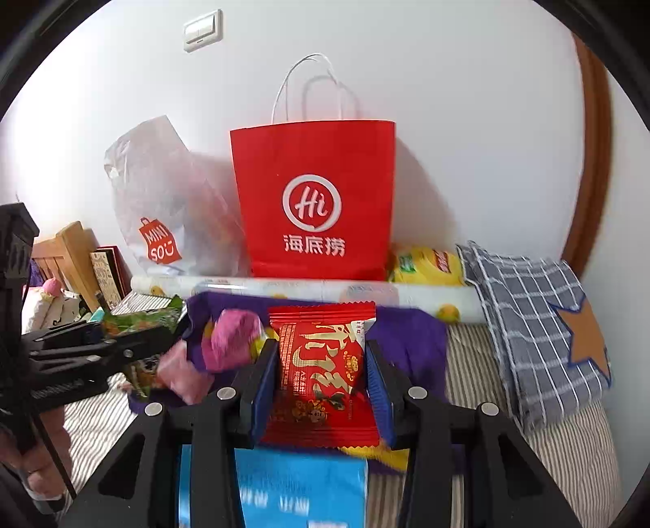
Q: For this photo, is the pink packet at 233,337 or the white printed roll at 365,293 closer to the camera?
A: pink packet
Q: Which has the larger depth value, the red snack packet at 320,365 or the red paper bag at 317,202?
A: red paper bag
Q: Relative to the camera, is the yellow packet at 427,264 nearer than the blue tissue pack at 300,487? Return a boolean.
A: False
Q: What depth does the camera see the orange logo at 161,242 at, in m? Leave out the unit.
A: 0.38
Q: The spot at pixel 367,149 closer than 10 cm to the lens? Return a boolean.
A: False
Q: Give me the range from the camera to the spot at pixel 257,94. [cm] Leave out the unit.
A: 34
